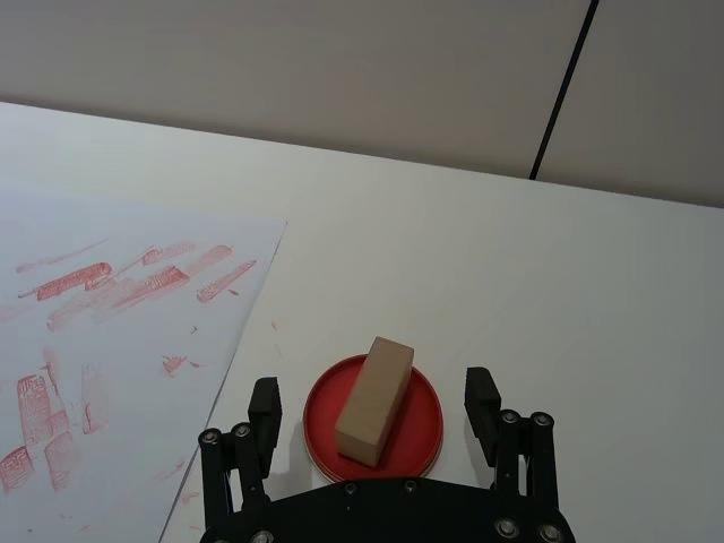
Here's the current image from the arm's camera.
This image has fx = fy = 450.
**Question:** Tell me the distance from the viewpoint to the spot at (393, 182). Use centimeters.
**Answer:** 32.0 cm

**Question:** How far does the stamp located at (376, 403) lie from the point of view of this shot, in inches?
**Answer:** 7.0 in

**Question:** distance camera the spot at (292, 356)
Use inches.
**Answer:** 9.5 in

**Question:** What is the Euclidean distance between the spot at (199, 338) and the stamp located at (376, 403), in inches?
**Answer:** 4.6 in

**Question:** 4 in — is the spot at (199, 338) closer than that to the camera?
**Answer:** no

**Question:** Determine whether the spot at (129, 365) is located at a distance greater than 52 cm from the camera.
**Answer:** no

